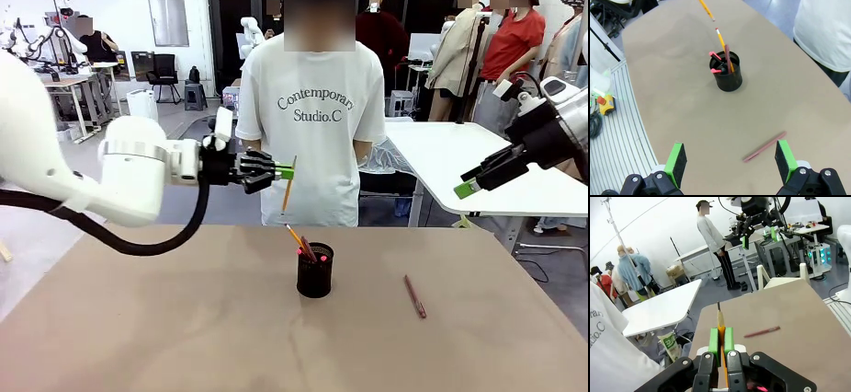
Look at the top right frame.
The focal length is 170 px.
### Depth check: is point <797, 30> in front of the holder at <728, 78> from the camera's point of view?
no

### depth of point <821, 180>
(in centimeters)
8 cm

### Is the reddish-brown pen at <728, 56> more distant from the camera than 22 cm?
yes

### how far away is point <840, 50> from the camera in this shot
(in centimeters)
51 cm

